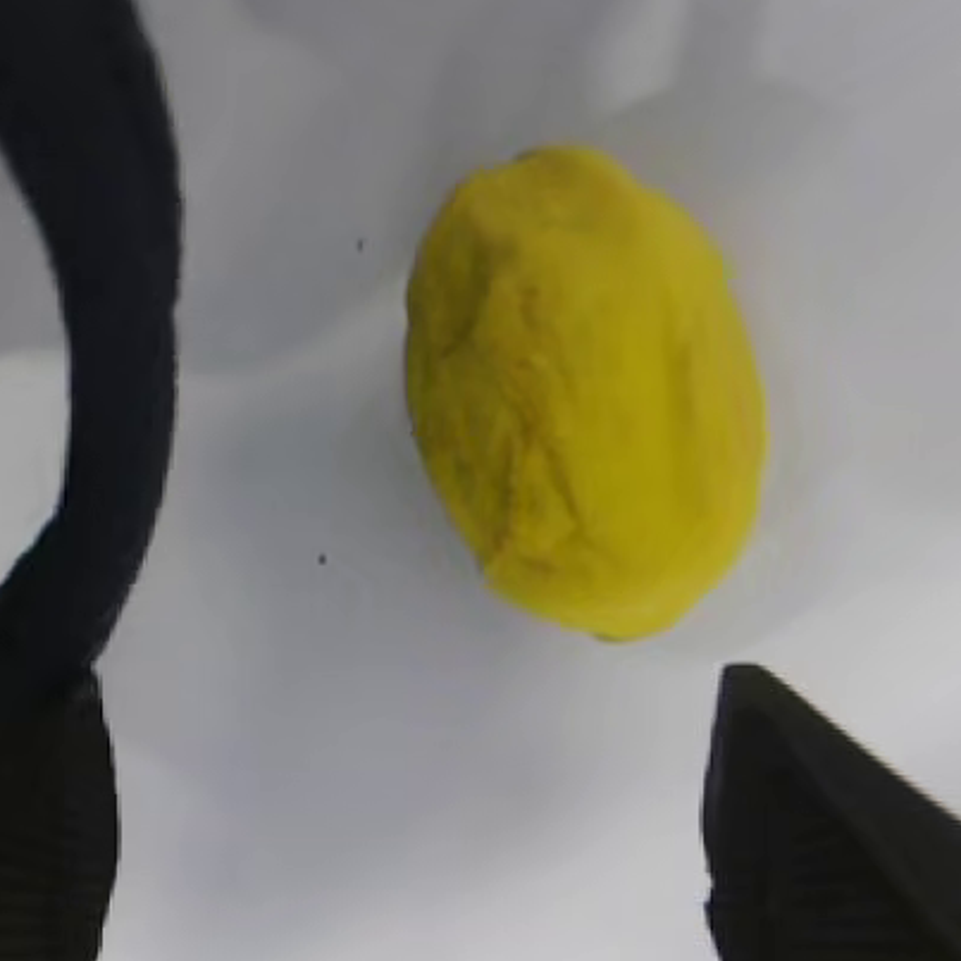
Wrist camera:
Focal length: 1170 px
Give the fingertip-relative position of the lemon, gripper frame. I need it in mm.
right: 26 mm, then up: 21 mm, then forward: 52 mm

